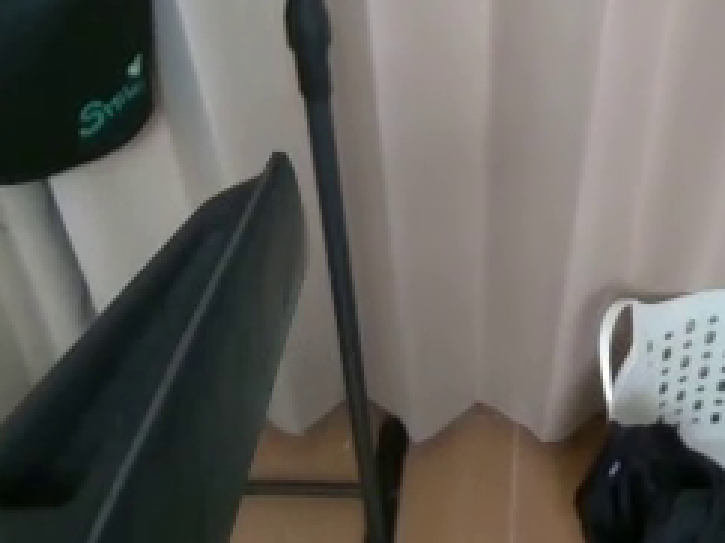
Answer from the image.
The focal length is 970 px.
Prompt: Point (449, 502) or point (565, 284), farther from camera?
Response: Point (449, 502)

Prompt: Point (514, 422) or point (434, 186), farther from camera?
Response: Point (514, 422)

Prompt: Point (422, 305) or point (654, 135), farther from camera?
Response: Point (422, 305)

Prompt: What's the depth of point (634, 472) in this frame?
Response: 100.8 cm

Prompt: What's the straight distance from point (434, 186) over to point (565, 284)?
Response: 20.4 cm

